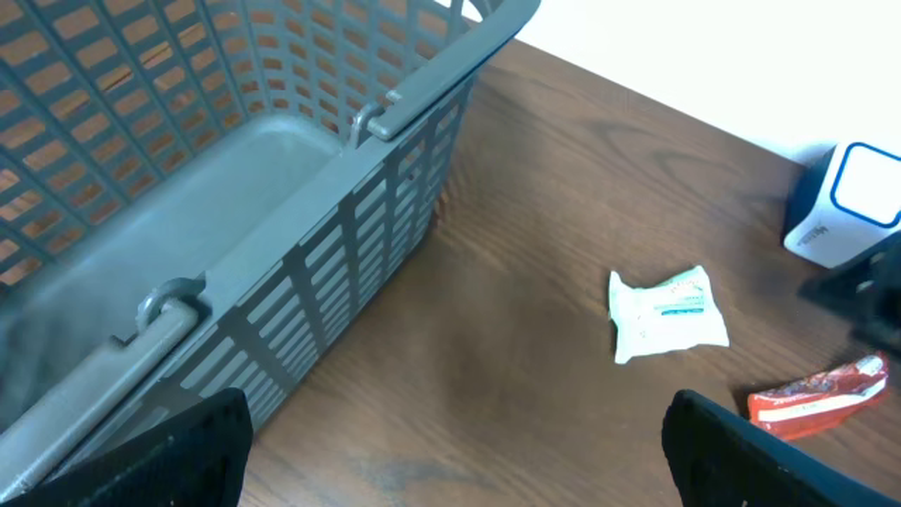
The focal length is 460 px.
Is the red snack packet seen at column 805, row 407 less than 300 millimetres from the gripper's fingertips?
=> No.
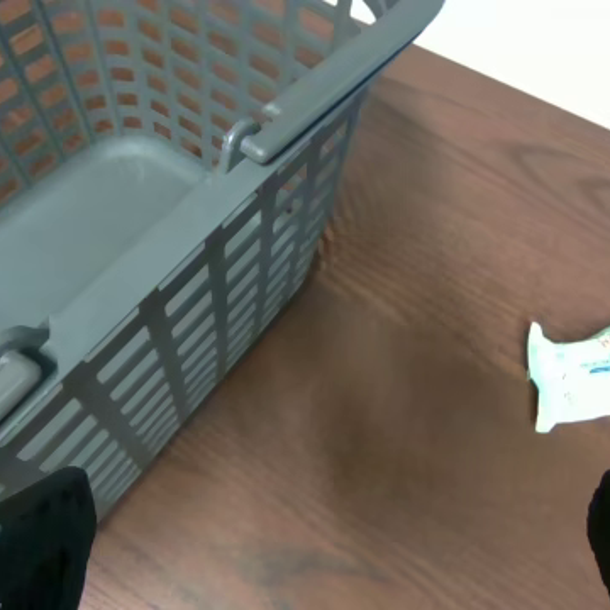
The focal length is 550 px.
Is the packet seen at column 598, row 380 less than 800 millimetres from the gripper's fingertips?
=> Yes.
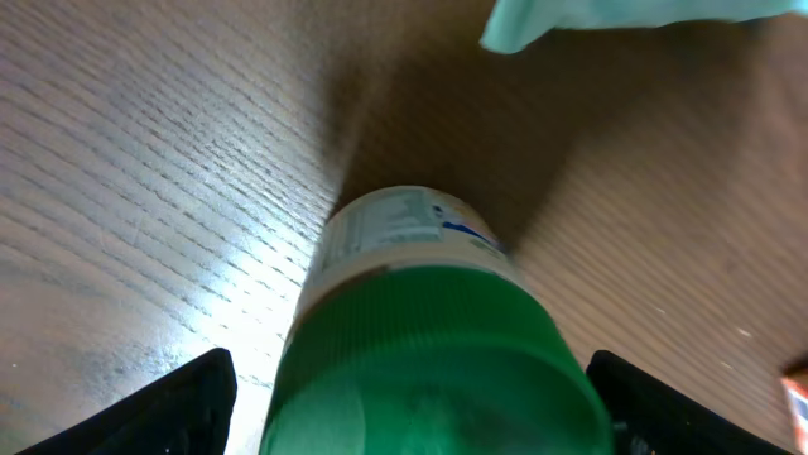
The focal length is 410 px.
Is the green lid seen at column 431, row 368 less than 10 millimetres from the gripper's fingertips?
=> No.
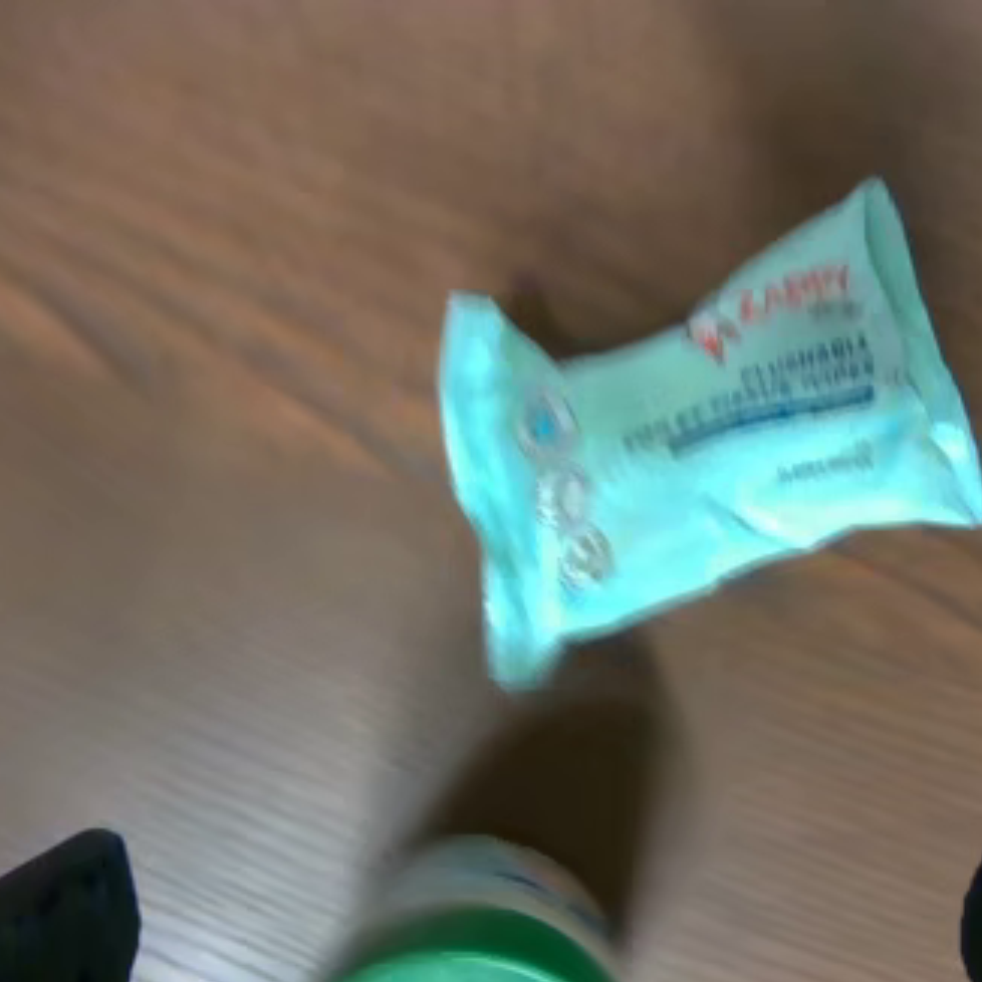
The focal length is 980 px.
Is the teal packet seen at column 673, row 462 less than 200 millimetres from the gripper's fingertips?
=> Yes.
